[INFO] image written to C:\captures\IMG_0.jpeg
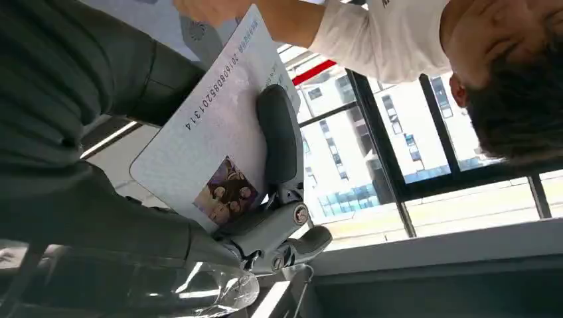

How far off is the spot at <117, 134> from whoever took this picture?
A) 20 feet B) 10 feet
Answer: B
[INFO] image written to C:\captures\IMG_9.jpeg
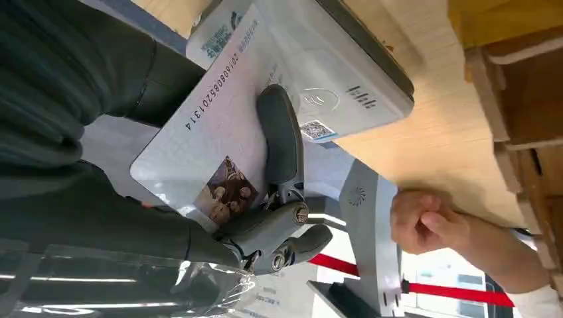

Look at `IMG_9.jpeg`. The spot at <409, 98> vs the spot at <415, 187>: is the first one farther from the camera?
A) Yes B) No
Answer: B
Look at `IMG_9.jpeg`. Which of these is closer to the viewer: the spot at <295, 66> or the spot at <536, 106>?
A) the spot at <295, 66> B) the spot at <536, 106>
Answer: B
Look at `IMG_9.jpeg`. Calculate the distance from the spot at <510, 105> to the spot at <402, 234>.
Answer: 1 foot
